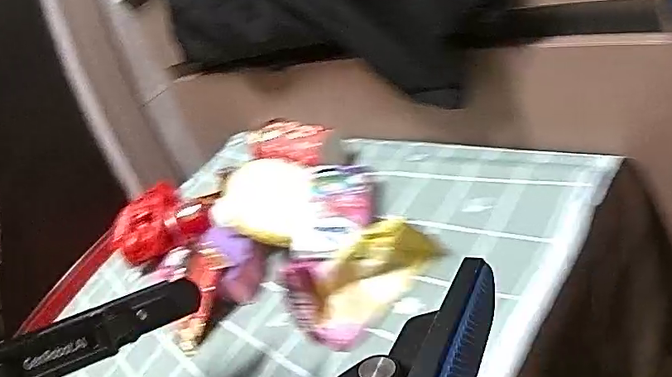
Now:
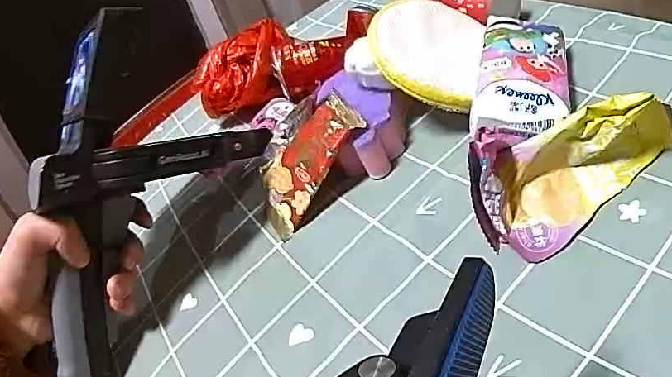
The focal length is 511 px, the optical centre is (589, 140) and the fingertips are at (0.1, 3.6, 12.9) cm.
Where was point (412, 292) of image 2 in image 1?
out of view
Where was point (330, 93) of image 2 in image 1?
[204, 244]
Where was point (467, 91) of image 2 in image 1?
[296, 231]
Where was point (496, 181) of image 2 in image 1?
[308, 296]
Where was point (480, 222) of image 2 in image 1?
[302, 327]
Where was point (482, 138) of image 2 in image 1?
[292, 268]
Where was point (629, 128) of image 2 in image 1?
[397, 244]
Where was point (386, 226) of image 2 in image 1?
[256, 338]
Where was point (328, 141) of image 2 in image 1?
[209, 280]
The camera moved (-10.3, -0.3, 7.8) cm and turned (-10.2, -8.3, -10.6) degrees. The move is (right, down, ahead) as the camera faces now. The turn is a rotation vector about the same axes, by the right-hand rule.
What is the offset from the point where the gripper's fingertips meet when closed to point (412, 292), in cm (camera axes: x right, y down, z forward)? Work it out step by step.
In image 1: out of view, so can't triangulate
Depth by eye ≈ 22.4 cm
Right of the camera ≈ -8.4 cm
Down from the camera ≈ 7.2 cm
Offset = (right, down, depth) − fingertips = (-8.4, 7.2, 22.4) − (0.1, 3.6, 12.9) = (-8.5, 3.6, 9.5) cm
Between the fingers? no
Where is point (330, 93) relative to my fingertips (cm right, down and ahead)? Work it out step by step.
In image 1: (204, 244)
Lens distortion: too large to triangulate
Depth by eye ≈ 28.8 cm
Right of the camera ≈ -16.1 cm
Down from the camera ≈ -2.9 cm
Offset = (right, down, depth) − fingertips = (-16.1, -2.9, 28.8) − (0.1, 3.6, 12.9) = (-16.2, -6.5, 15.9) cm
Between the fingers? no
